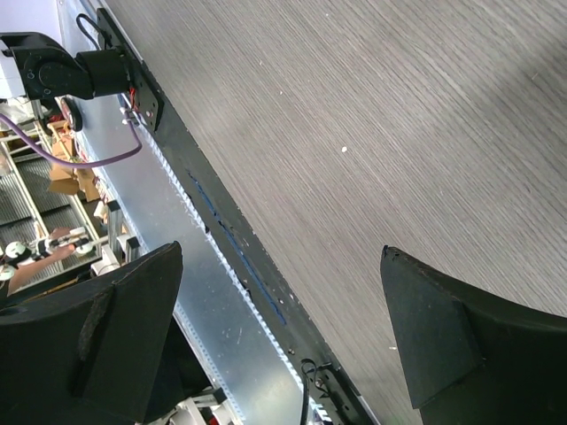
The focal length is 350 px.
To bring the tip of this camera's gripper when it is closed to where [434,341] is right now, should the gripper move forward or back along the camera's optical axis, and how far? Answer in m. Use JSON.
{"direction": "back", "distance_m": 0.054}

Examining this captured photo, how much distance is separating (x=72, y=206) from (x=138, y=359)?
4094 millimetres

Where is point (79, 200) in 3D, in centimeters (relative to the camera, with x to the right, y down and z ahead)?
(-197.7, -11.1, 331.1)

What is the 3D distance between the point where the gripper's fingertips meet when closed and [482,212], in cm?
14.0

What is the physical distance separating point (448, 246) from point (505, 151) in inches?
2.92

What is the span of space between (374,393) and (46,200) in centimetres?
403.5

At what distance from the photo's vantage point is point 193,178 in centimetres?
50.0

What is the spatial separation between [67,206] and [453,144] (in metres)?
4.112

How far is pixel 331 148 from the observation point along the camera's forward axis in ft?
0.932

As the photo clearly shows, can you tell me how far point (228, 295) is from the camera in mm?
562

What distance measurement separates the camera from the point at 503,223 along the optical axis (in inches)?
8.02

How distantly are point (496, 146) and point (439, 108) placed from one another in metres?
0.039

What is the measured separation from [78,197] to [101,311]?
3.759 metres

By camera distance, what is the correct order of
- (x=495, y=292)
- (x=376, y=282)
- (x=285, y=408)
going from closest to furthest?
(x=495, y=292), (x=376, y=282), (x=285, y=408)

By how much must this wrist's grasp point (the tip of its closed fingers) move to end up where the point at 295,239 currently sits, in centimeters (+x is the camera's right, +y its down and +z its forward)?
(1.4, 1.1, 21.9)

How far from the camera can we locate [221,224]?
48.8 cm

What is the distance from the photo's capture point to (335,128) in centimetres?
27.3

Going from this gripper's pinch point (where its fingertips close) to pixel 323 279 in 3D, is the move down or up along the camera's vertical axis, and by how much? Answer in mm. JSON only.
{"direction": "down", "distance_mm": 51}

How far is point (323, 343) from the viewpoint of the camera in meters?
0.398

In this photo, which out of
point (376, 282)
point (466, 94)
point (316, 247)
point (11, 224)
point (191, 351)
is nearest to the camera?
point (466, 94)

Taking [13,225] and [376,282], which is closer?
[376,282]

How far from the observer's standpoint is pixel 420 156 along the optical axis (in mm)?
228

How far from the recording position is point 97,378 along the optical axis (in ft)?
0.277

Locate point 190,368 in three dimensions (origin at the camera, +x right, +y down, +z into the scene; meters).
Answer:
(-0.268, 0.448, 0.985)

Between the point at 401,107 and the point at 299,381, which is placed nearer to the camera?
the point at 401,107

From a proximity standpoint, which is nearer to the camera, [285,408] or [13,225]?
[285,408]

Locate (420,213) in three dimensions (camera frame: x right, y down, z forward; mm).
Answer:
(96, 1, 244)
